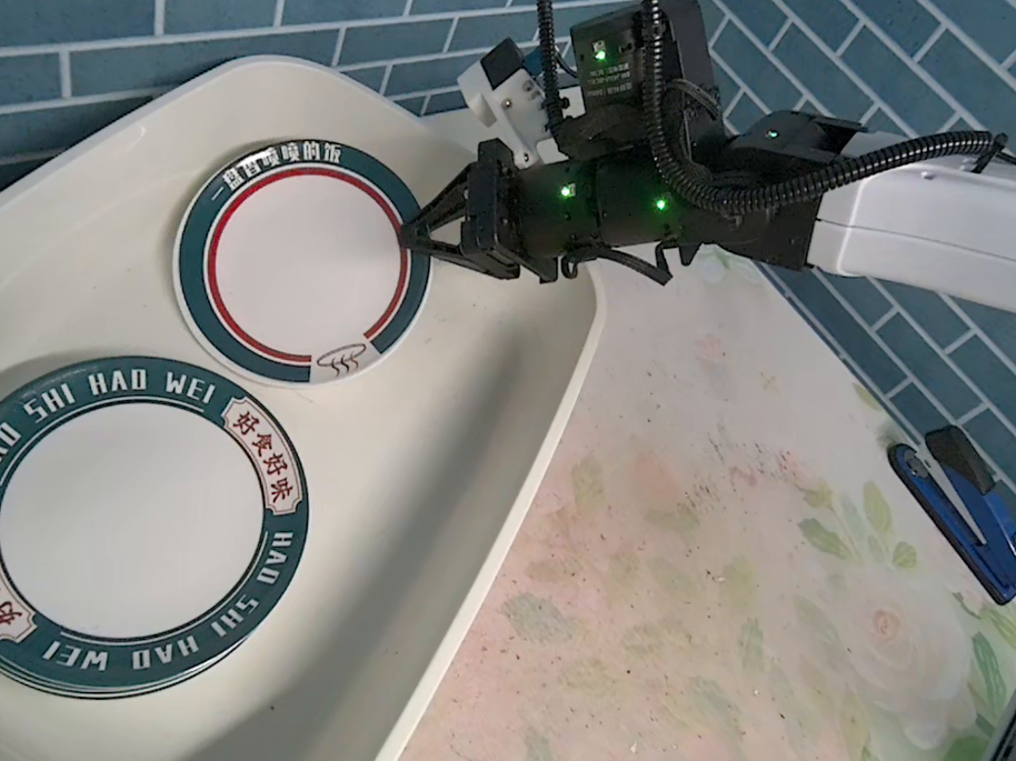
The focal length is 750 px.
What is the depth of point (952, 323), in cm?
76.3
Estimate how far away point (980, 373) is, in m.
0.759
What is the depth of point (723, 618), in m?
0.556
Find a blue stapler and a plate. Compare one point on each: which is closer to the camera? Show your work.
Blue stapler: pixel (958, 501), depth ≈ 69.1 cm
Plate: pixel (121, 506), depth ≈ 41.2 cm
Compare the depths: 41.2 < 69.1
Answer: plate
